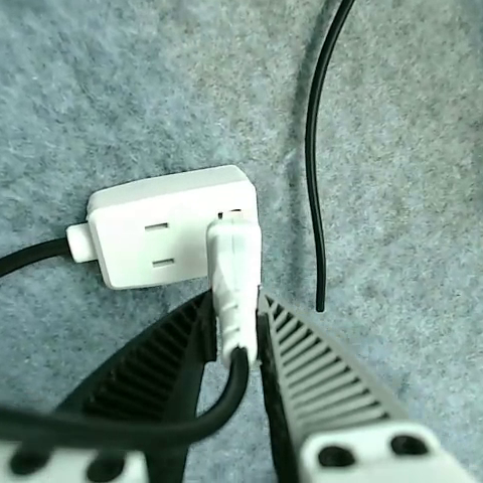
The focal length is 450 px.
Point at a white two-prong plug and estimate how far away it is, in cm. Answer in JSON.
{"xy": [233, 263], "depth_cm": 11.6}
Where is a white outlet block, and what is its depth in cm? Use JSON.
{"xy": [162, 228], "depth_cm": 13.3}
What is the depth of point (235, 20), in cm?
13.3
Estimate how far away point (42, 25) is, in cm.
12.0
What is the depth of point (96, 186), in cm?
14.1
